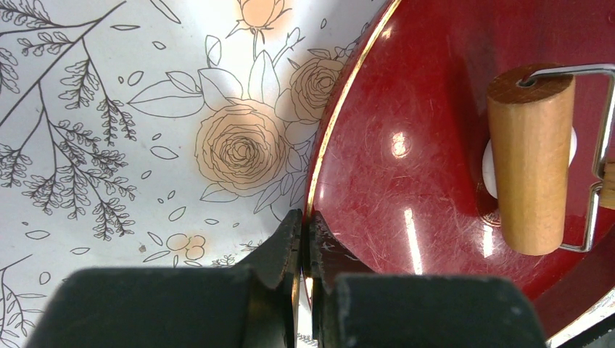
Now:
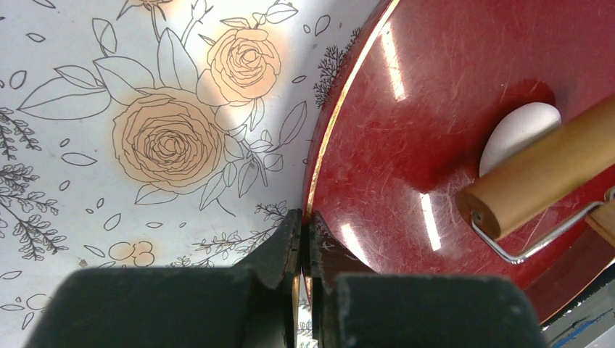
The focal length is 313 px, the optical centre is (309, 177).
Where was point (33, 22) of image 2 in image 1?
[160, 33]
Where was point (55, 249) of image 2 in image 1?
[123, 231]
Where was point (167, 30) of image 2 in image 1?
[264, 51]
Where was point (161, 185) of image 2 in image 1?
[226, 185]
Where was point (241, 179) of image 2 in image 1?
[295, 189]
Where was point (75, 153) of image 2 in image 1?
[162, 147]
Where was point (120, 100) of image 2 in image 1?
[211, 106]
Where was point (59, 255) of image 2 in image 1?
[124, 238]
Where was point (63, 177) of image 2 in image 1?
[147, 167]
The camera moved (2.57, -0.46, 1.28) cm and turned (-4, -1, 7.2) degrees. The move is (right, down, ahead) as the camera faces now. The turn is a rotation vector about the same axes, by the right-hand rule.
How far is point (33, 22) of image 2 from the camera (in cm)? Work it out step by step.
Same point in image 1: (160, 33)
Lens distortion: small
Without the rotation = (160, 33) rotated by (4, 1, -7.2) degrees = (143, 27)
Disparity in x = 143 - 33 = 110 px
Pixels from centre = 143 - 309 = -166 px
Depth = (focal length * move right - pixels from centre * move ahead) / disparity = (313 * 2.57 - (-166) * 1.28) / 110 = (804.41 - (-212.48)) / 110 = 1016.89 / 110 = 9.2 cm
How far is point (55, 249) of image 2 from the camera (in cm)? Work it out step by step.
Same point in image 1: (123, 231)
Lens distortion: small
Without the rotation = (123, 231) rotated by (4, 1, -7.2) degrees = (139, 230)
Disparity in x = 139 - 55 = 84 px
Pixels from centre = 139 - 309 = -170 px
Depth = (focal length * move right - pixels from centre * move ahead) / disparity = (313 * 2.57 - (-170) * 1.28) / 84 = (804.41 - (-217.6)) / 84 = 1022.01 / 84 = 12.2 cm
